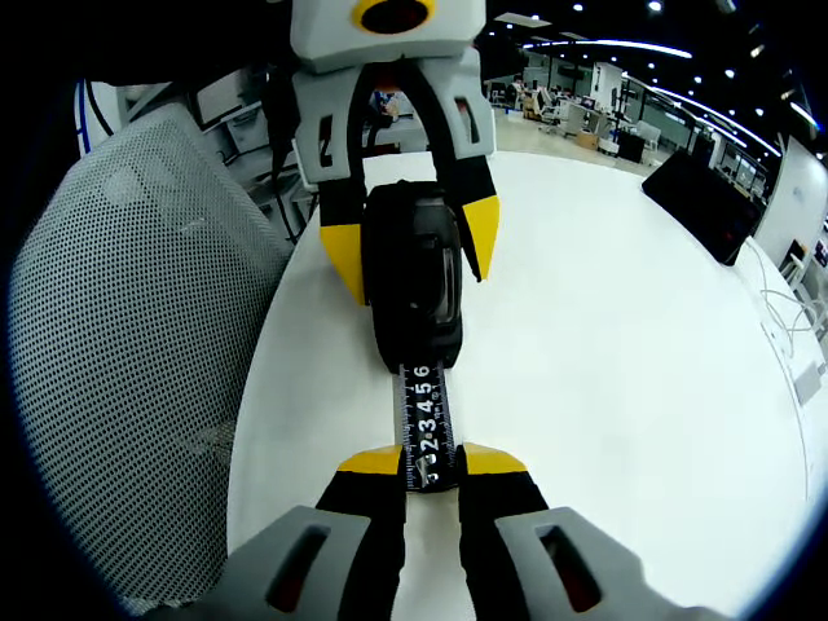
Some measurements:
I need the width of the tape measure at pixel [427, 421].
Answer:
2.2 cm
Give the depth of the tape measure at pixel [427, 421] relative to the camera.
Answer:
12.4 cm
